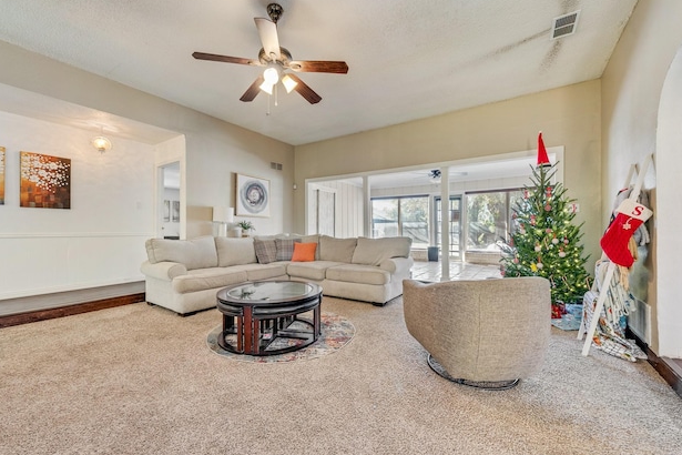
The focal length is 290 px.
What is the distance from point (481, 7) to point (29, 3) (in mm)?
3933

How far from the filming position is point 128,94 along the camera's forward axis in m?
4.01

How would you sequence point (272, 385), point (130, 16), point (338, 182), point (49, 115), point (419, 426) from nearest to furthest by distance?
point (419, 426)
point (272, 385)
point (130, 16)
point (49, 115)
point (338, 182)

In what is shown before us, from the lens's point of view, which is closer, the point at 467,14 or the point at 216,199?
the point at 467,14

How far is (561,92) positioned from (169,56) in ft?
16.4

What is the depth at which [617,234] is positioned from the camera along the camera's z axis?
2.41 m

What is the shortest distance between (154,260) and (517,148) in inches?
208

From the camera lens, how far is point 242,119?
521 centimetres

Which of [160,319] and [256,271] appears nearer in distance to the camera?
[160,319]

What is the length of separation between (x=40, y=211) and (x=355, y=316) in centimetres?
482

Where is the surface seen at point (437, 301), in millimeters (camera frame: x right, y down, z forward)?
(614, 474, 1880)

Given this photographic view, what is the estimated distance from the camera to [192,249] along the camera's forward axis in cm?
400

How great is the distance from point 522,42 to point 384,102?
1869 millimetres

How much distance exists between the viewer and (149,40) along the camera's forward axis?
2980mm

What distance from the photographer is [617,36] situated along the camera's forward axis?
9.78 ft

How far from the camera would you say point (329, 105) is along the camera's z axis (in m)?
4.59

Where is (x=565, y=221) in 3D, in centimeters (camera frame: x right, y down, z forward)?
(260, -7, 345)

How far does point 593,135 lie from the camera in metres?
3.88

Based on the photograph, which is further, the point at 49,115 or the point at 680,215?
the point at 49,115

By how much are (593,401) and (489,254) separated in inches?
271

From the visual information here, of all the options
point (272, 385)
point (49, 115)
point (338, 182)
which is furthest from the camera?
point (338, 182)

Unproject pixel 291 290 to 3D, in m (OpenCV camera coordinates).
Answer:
(-0.49, 0.61, 2.82)

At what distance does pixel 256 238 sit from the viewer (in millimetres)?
4981
